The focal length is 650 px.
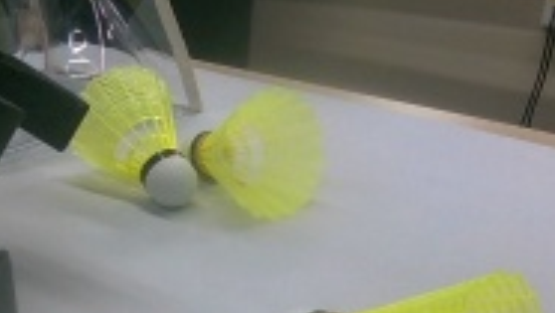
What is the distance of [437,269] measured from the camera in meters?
0.283

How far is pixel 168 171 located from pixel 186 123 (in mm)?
152

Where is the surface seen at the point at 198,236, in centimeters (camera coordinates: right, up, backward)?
(-3.8, -3.9, -30.6)

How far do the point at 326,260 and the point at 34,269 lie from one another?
0.127 m

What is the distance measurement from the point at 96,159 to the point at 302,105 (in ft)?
0.381

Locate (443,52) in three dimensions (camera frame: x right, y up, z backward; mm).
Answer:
(418, 259, -1696)

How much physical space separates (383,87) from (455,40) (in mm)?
239

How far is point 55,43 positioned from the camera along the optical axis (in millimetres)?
403

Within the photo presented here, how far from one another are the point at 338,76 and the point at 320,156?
5.213 feet

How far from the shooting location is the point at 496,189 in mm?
373

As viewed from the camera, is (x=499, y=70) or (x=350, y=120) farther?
(x=499, y=70)

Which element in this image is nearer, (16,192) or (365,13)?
(16,192)

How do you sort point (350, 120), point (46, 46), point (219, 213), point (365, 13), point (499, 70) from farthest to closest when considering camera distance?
point (365, 13) → point (499, 70) → point (350, 120) → point (46, 46) → point (219, 213)

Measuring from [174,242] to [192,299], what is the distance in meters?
0.050

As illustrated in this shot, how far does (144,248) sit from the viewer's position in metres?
0.294

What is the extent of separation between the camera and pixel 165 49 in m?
0.485

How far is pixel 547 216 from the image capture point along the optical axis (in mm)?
340

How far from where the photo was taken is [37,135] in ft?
0.867

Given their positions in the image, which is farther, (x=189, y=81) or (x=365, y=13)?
(x=365, y=13)

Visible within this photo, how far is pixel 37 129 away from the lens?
10.39 inches

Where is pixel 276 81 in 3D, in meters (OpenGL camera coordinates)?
(-0.002, 0.071, -0.650)

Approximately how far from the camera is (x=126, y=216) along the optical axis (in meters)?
0.325

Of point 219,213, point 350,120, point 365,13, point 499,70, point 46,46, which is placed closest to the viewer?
point 219,213
